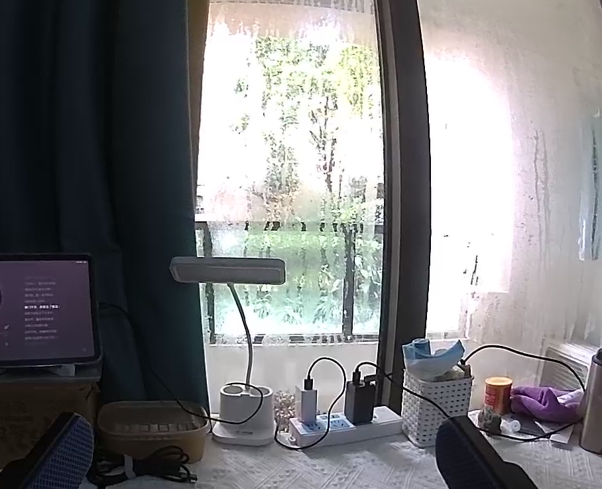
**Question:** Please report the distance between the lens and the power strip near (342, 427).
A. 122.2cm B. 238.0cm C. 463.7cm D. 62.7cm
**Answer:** D. 62.7cm

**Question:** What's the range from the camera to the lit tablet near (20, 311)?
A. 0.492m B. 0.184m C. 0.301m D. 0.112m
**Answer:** A. 0.492m

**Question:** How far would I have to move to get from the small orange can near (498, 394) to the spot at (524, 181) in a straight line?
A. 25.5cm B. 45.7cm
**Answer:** B. 45.7cm

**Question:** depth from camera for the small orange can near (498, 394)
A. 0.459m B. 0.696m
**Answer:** B. 0.696m

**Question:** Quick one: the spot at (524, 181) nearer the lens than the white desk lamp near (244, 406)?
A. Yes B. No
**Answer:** B. No

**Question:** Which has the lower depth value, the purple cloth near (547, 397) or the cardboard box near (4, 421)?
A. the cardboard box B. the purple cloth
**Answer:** A. the cardboard box

